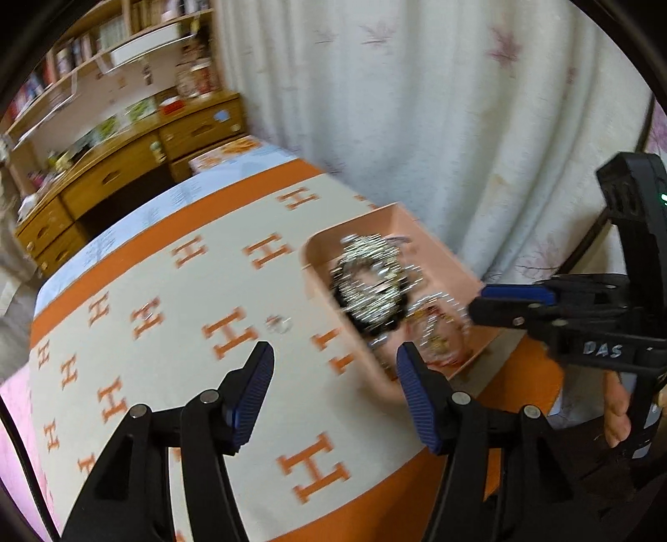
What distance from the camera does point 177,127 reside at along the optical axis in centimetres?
69.9

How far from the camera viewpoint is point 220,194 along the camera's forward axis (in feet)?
1.268

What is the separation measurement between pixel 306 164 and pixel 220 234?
0.694 feet

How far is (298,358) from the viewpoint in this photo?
0.726 ft

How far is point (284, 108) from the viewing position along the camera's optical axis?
0.618 metres

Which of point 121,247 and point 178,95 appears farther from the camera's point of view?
point 178,95

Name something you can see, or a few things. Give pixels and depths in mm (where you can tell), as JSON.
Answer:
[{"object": "tray", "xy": [321, 259], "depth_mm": 271}, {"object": "ring", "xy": [278, 324]}]

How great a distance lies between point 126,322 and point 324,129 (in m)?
0.563

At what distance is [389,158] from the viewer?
1.334 feet

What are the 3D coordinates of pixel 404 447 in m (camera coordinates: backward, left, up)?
(-0.171, -0.059, -0.133)

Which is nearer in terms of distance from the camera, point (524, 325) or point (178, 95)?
point (524, 325)

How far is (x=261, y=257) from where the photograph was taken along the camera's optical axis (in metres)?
0.294

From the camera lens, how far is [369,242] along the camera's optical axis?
0.707ft

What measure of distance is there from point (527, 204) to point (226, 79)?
1.234 metres

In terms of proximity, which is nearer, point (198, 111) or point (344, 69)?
point (344, 69)

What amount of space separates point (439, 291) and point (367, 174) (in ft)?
0.949

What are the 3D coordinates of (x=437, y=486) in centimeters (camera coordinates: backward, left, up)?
(-14.6, -8.5, -16.5)

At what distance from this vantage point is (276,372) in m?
0.214
